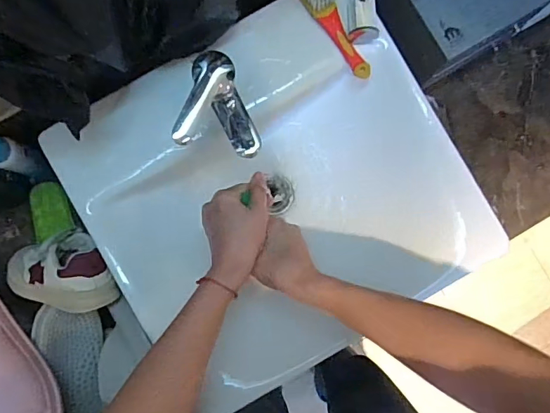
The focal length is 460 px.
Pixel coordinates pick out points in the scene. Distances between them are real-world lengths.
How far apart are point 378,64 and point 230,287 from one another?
0.339 meters

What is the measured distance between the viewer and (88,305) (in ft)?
1.812

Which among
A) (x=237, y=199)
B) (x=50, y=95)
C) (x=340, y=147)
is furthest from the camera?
(x=340, y=147)

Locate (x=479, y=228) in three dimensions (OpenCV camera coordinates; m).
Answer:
(0.255, 0.029, 0.574)

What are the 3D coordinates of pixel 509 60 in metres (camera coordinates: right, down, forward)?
(0.344, -0.212, 0.681)

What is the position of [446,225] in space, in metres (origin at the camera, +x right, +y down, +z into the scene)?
(0.224, 0.025, 0.600)

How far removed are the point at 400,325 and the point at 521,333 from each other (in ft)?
3.542

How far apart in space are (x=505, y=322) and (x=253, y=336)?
0.962 meters

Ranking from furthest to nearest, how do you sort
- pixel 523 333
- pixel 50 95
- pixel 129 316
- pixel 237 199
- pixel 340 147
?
pixel 523 333 → pixel 340 147 → pixel 129 316 → pixel 237 199 → pixel 50 95

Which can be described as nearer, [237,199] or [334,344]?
[237,199]

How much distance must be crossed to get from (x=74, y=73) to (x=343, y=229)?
1.294ft

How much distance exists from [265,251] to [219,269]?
0.190 ft

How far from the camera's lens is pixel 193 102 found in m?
0.483

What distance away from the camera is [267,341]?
0.586m

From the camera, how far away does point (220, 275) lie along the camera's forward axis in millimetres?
457

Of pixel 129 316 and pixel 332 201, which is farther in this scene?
pixel 332 201

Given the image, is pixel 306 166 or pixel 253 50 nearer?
pixel 253 50

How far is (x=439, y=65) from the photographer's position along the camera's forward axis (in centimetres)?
60.6

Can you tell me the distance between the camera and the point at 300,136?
2.100 feet

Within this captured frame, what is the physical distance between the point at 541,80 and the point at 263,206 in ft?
1.669

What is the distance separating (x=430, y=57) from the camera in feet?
2.006

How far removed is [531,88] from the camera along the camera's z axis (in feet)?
2.308

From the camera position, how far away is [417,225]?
2.029ft
